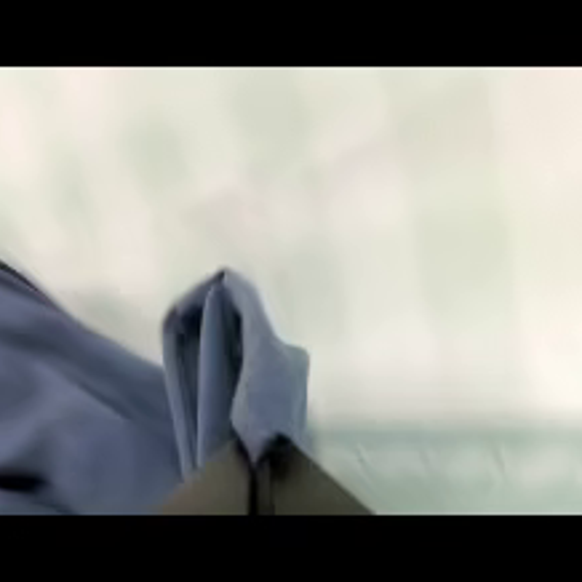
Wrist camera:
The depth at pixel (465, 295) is 27.2 cm.
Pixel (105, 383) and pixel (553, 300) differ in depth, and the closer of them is pixel (553, 300).
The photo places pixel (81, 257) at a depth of 39.1 cm.
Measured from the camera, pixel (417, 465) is 30.3 cm away.
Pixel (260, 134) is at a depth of 29.9 cm.
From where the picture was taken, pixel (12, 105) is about 38.5 cm away.
